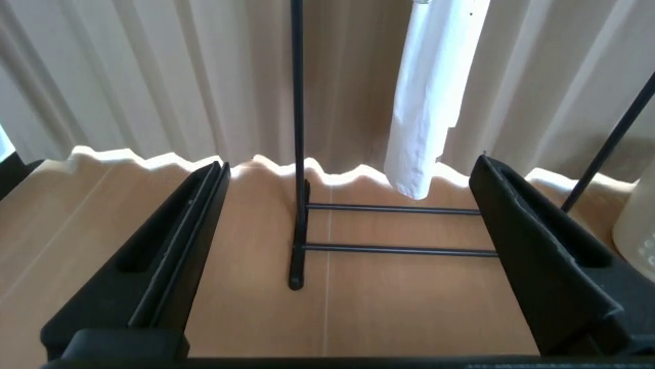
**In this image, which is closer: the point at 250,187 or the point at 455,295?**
Pretty sure it's the point at 455,295.

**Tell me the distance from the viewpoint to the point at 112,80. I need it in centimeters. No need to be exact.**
Somewhere near 106 cm.

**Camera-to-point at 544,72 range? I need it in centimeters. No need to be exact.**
99 cm or so.

